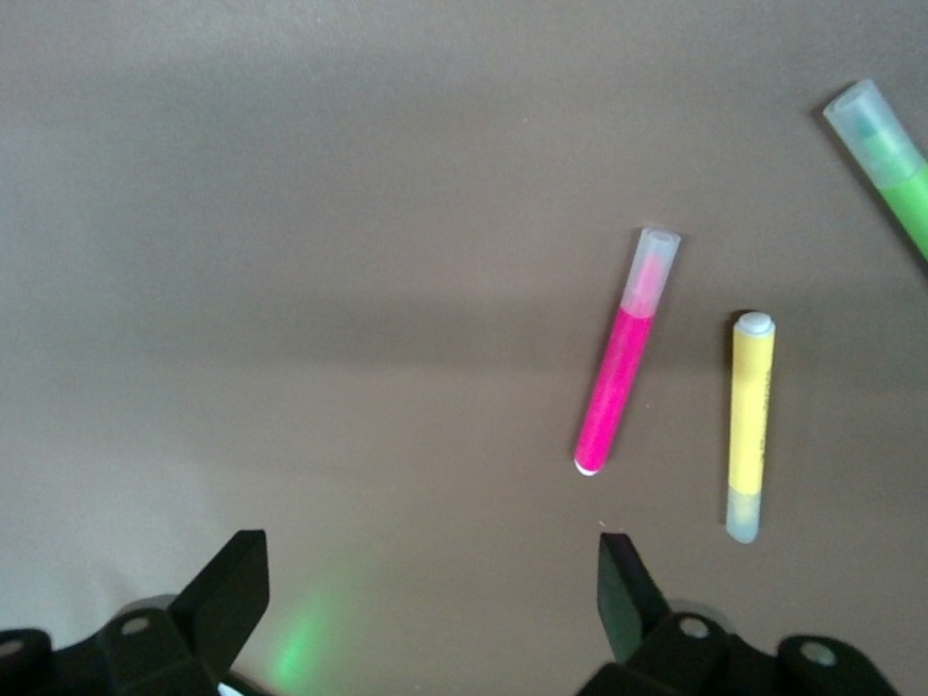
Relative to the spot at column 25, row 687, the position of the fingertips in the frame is higher.
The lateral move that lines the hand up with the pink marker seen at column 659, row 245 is 88 mm to the right.
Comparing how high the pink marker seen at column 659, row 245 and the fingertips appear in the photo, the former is higher.
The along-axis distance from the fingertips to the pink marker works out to 73 mm.
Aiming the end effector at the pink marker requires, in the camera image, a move up.
